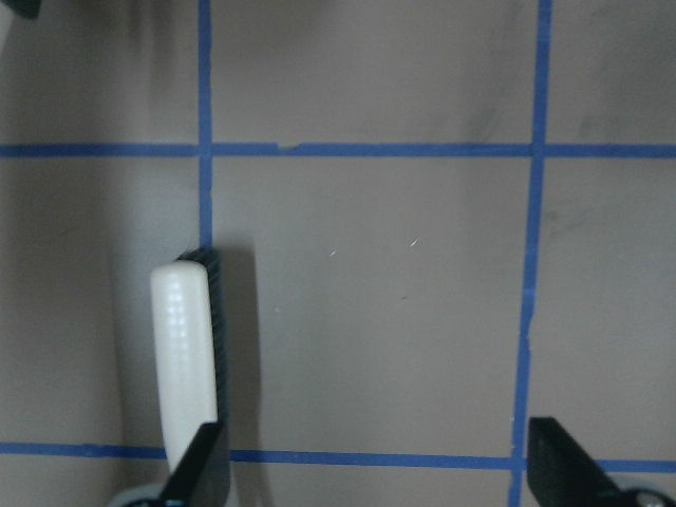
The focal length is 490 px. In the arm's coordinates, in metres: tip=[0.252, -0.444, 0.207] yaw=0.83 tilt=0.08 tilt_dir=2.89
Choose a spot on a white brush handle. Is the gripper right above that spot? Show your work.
White brush handle: pixel (180, 285)
Spot straight below the gripper: (368, 319)
Offset right in the image ≈ -0.124 m
Offset up in the image ≈ 0.035 m
Image right, in the arm's axes = (cos(yaw), sin(yaw)) = (cos(0.83), sin(0.83)) = (0.675, 0.738)
Image up, in the arm's axes = (-sin(yaw), cos(yaw)) = (-0.738, 0.675)
Move = offset right · image right + offset up · image up = -0.124 · (0.675, 0.738) + 0.035 · (-0.738, 0.675) = (-0.110, -0.068) m
Target = tip + move = (0.252, -0.444) + (-0.110, -0.068) = (0.142, -0.512) m
Length of the move = √((-0.110)² + (-0.068)²) = 0.129 m
Lined up (within 0.02 m)? 0.129 ≥ 0.02, so no
